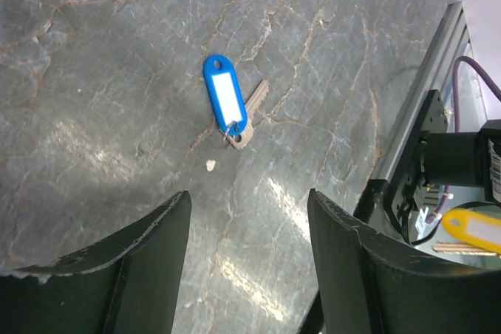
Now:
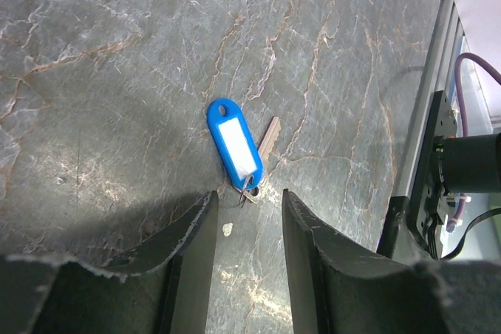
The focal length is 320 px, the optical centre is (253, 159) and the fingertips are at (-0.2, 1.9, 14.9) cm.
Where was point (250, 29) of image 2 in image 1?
[251, 0]
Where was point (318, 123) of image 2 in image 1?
[305, 94]
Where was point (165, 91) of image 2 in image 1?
[170, 40]
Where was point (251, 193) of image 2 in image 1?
[234, 139]
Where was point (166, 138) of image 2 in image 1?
[167, 78]
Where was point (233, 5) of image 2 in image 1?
out of view
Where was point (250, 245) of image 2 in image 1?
[229, 184]
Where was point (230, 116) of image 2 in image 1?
[223, 70]
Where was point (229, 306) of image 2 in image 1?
[204, 229]
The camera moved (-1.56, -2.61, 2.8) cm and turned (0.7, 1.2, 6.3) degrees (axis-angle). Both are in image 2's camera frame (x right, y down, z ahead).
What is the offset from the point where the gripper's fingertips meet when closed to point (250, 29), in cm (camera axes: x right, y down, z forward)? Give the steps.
Match in image 1: (251, 0)
Lens distortion: small
Corrected for the turn = (251, 0) rotated by (-0.7, -1.2, -6.3) degrees = (227, 6)
Parallax in x = 227 − 250 = -23 px
Pixels from centre = 227 − 253 = -26 px
Depth = (focal length × move right − pixels from centre × move ahead) ÷ parallax = (320 × (-1.56) − (-26) × 2.8) ÷ (-23) = (-499.2 − (-72.8)) ÷ (-23) = -426.4 ÷ (-23) = 18.5 cm
Right of the camera = (x − centre x) × depth ÷ focal length = (250 − 253) × 18.5 ÷ 320 = -0.2 cm
Down from the camera = (y − centre y) × depth ÷ focal length = (29 − 159) × 18.5 ÷ 320 = -7.5 cm
From the fingertips = (right, down, depth) − fingertips = (-0.2, -7.5, 18.5) − (-0.2, 1.9, 14.9) = (0.0, -9.4, 3.6) cm
Between the fingers? no
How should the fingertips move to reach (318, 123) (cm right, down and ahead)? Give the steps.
Match in image 1: (305, 94)
Lens distortion: small
Corrected for the turn = (305, 94) rotated by (-0.7, -1.2, -6.3) degrees = (291, 93)
Parallax in y = 93 − 123 = -30 px
Pixels from centre = 93 − 159 = -66 px
Depth = (focal length × move down − pixels from centre × move ahead) ÷ parallax = (320 × (-2.61) − (-66) × 2.8) ÷ (-30) = (-835.2 − (-184.8)) ÷ (-30) = -650.4 ÷ (-30) = 21.7 cm
Right of the camera = (x − centre x) × depth ÷ focal length = (318 − 253) × 21.7 ÷ 320 = 4.4 cm
Down from the camera = (y − centre y) × depth ÷ focal length = (123 − 159) × 21.7 ÷ 320 = -2.4 cm
From the fingertips = (right, down, depth) − fingertips = (4.4, -2.4, 21.7) − (-0.2, 1.9, 14.9) = (4.6, -4.3, 6.8) cm
Between the fingers? no
